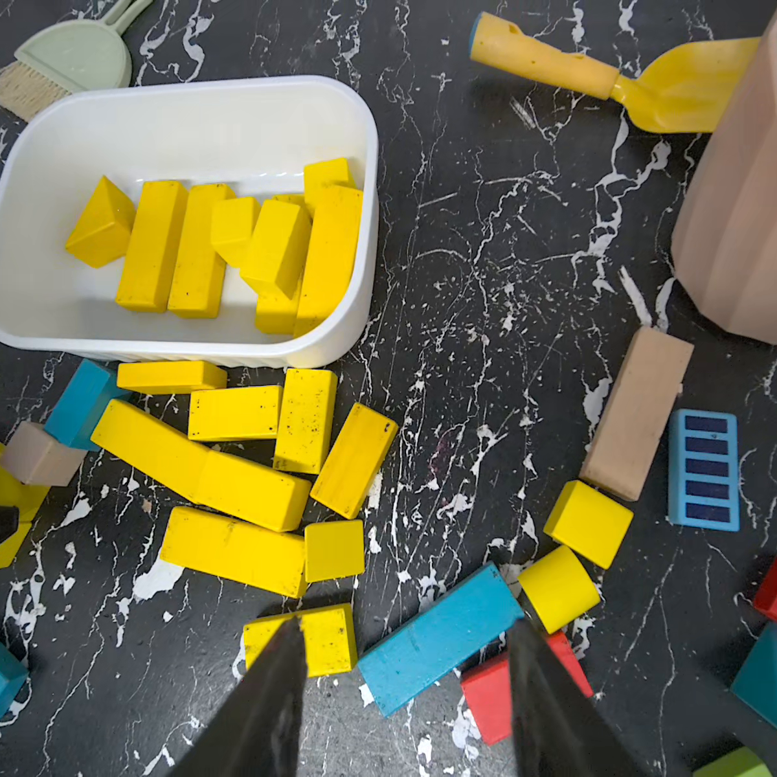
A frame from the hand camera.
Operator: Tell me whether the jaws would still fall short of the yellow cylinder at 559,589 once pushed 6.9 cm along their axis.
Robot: yes
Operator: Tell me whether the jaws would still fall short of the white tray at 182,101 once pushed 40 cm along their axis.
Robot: no
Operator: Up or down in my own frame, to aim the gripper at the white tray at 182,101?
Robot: up
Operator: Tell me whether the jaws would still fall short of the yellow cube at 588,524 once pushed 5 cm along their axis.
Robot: yes
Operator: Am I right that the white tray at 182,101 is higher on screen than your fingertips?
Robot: yes
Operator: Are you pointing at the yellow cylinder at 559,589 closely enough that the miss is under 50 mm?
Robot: no
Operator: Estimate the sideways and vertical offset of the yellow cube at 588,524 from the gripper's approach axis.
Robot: right 8.9 cm; down 6.5 cm
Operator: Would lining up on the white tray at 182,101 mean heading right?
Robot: no
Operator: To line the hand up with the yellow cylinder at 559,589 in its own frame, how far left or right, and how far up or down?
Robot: right 7.4 cm; down 9.0 cm
